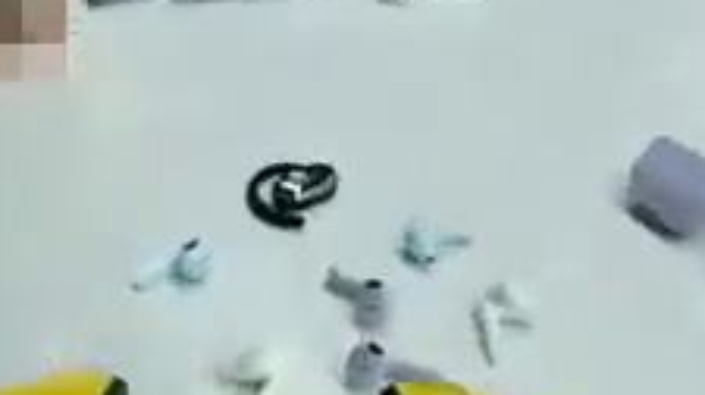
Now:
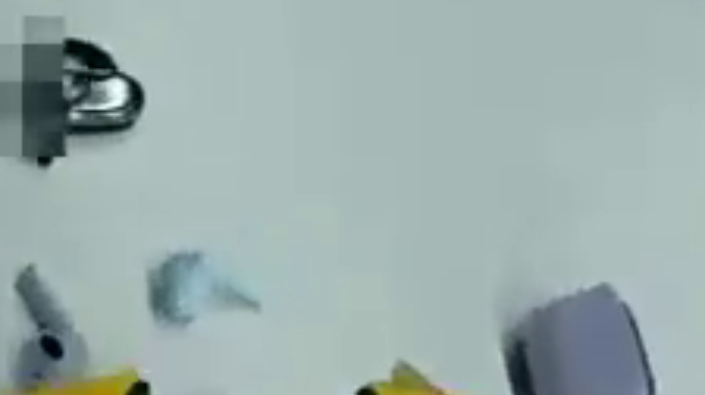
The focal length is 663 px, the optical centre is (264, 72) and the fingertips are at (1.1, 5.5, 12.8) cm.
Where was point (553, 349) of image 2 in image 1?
[655, 187]
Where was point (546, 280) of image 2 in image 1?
[632, 166]
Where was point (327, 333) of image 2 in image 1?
[518, 237]
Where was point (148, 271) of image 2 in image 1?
[394, 247]
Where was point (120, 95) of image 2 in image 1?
[323, 179]
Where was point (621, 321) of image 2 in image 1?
[687, 153]
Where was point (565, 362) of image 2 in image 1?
[667, 191]
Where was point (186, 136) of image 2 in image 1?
[370, 183]
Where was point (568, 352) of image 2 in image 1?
[666, 185]
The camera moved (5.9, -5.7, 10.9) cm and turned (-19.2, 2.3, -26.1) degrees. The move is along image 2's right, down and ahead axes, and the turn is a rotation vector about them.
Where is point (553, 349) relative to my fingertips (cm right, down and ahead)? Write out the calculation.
Match in image 1: (655, 187)
Lens distortion: significant, but it mostly cancels in the depth
Corrected for the turn = (655, 187) rotated by (19.2, -2.3, 26.1) degrees = (569, 116)
Parallax in y = 116 - 349 = -233 px
Pixels from centre = 116 - 72 = 44 px
Depth = (focal length * move down - pixels from centre * move ahead) / parallax = (663 * (-5.7) - 44 * 10.9) / (-233) = (-3779.1 - 479.6) / (-233) = -4258.7 / (-233) = 18.3 cm
Right of the camera: about 9.2 cm
Down from the camera: about 8.8 cm
Offset = (right, down, depth) - fingertips = (9.2, 8.8, 18.3) - (1.1, 5.5, 12.8) = (8.1, 3.3, 5.5) cm
Between the fingers? no
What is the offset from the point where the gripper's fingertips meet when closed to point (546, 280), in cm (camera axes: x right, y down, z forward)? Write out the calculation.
Match in image 1: (632, 166)
Lens distortion: too large to triangulate
Depth: about 23.0 cm
Right of the camera: about 10.9 cm
Down from the camera: about 8.0 cm
Offset = (right, down, depth) - fingertips = (10.9, 8.0, 23.0) - (1.1, 5.5, 12.8) = (9.8, 2.5, 10.2) cm
Between the fingers? no
